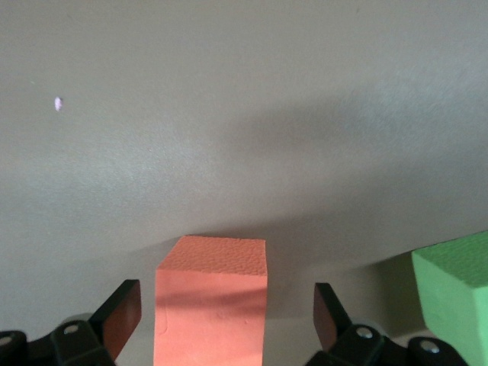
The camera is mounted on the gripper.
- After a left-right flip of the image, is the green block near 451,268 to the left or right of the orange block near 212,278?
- Left.
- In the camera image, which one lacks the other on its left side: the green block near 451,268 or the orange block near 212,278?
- The orange block.
